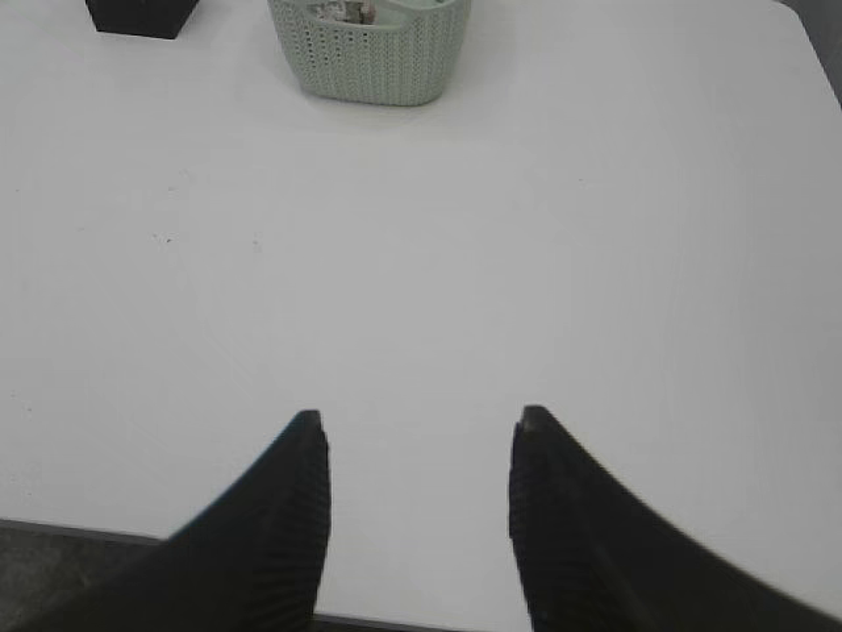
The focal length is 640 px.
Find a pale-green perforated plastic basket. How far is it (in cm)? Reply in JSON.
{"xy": [396, 59], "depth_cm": 47.8}
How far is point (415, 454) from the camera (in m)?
0.349
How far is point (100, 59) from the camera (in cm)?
54.9
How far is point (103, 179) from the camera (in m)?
0.464
